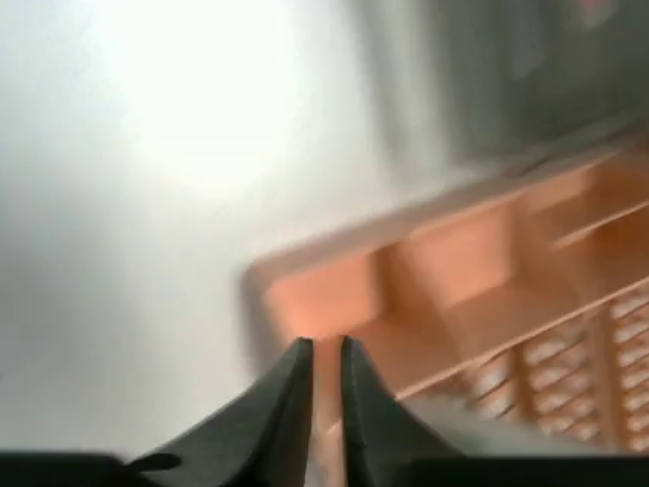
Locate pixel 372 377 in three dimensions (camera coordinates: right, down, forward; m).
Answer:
(0.009, 0.026, 0.117)

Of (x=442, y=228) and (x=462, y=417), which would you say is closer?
(x=462, y=417)

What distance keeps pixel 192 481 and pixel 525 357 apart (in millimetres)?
379

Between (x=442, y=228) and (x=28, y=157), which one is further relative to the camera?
(x=442, y=228)

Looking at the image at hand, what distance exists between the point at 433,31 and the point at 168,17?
148 mm

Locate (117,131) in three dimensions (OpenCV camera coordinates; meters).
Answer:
(-0.102, -0.055, 0.306)

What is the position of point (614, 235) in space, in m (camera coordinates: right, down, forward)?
(0.195, -0.005, 0.395)

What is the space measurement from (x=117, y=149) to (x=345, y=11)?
0.142 m

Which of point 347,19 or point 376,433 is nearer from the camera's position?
point 376,433

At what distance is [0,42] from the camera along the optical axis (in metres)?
0.282

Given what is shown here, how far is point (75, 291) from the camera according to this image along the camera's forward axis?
31.4cm

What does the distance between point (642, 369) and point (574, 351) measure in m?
0.059

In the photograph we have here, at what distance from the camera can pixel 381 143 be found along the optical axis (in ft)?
1.169

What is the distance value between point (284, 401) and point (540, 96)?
297 millimetres

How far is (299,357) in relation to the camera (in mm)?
130

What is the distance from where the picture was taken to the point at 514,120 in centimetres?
36.3

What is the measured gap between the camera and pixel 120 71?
301mm

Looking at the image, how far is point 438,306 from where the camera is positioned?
1.032 feet

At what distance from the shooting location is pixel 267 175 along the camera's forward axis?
0.337 m

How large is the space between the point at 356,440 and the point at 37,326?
0.272 meters

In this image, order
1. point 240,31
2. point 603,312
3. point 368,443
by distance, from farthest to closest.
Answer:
point 603,312
point 240,31
point 368,443

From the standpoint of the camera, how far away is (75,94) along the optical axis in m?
0.297

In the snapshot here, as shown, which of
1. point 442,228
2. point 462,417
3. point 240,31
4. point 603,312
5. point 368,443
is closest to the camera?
point 368,443
